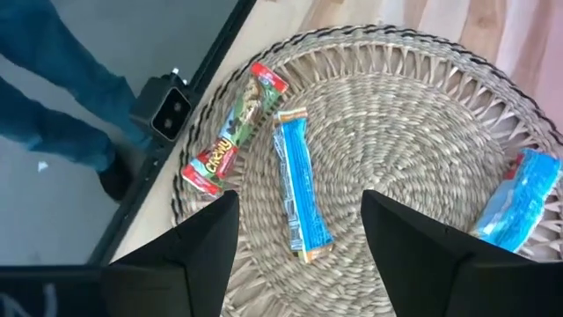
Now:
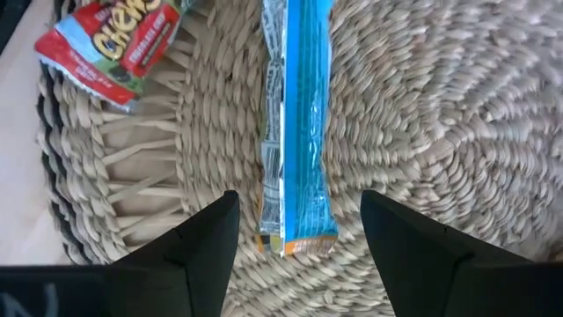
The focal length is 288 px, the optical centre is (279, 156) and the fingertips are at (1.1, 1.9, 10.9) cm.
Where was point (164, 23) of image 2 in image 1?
[233, 153]
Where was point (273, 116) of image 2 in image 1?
[287, 185]
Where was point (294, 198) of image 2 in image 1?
[305, 223]
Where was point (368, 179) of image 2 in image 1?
[345, 211]
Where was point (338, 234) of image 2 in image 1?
[336, 245]
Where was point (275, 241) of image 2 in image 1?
[301, 253]
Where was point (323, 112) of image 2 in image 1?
[312, 181]
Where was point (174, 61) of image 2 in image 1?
[236, 171]
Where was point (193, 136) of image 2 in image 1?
[249, 206]
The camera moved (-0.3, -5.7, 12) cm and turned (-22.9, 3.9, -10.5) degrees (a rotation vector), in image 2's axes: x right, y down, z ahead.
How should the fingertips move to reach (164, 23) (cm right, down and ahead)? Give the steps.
Same point in image 1: (233, 153)
Lens distortion: small
Corrected for the turn = (233, 153) rotated by (22.9, -3.9, 10.5) degrees = (220, 19)
Parallax in x = 220 − 164 = 56 px
Pixels from centre = 220 − 279 = -59 px
Depth = (focal length × move right − pixels from centre × move ahead) ÷ parallax = (288 × (-0.3) − (-59) × 12) ÷ 56 = (-86.4 − (-708)) ÷ 56 = 621.6 ÷ 56 = 11.1 cm
Right of the camera = (x − centre x) × depth ÷ focal length = (164 − 279) × 11.1 ÷ 288 = -4.4 cm
Down from the camera = (y − centre y) × depth ÷ focal length = (23 − 156) × 11.1 ÷ 288 = -5.1 cm
From the fingertips = (right, down, depth) − fingertips = (-4.4, -5.1, 11.1) − (1.1, 1.9, 10.9) = (-5.5, -7.0, 0.2) cm
If I closed now, would that point be between the fingertips? no
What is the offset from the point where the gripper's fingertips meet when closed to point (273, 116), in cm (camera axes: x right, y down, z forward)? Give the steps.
Same point in image 1: (287, 185)
Lens distortion: small
Corrected for the turn = (287, 185) rotated by (22.9, -3.9, 10.5) degrees = (272, 67)
Parallax in y = 67 − 116 = -49 px
Pixels from centre = 67 − 156 = -89 px
Depth = (focal length × move down − pixels from centre × move ahead) ÷ parallax = (288 × (-5.7) − (-89) × 12) ÷ (-49) = (-1641.6 − (-1068)) ÷ (-49) = -573.6 ÷ (-49) = 11.7 cm
Right of the camera = (x − centre x) × depth ÷ focal length = (273 − 279) × 11.7 ÷ 288 = -0.2 cm
Down from the camera = (y − centre y) × depth ÷ focal length = (116 − 156) × 11.7 ÷ 288 = -1.6 cm
From the fingertips = (right, down, depth) − fingertips = (-0.2, -1.6, 11.7) − (1.1, 1.9, 10.9) = (-1.3, -3.5, 0.8) cm
If I closed now, would that point be between the fingertips? no
